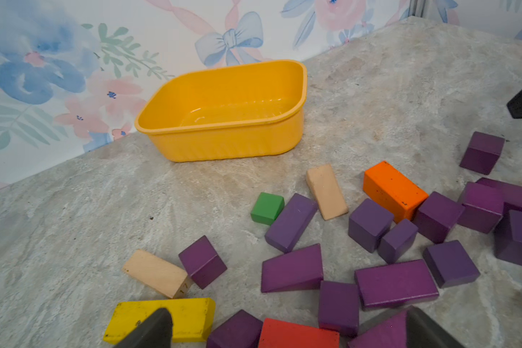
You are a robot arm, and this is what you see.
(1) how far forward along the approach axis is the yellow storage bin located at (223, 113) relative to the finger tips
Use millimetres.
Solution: 376 mm
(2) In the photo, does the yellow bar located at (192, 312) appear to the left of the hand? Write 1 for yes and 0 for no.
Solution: 1
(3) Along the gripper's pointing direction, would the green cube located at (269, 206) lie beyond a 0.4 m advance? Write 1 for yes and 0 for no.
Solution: 0
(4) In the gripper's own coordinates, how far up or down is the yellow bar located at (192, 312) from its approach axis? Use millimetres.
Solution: 101 mm down
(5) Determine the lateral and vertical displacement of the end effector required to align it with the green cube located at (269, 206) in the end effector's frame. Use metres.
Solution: 0.023 m left; 0.059 m down
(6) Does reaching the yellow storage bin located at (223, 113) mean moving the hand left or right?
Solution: Left
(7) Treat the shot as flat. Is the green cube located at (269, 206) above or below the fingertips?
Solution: Above
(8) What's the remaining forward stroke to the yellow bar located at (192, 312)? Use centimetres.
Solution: 7.4 cm
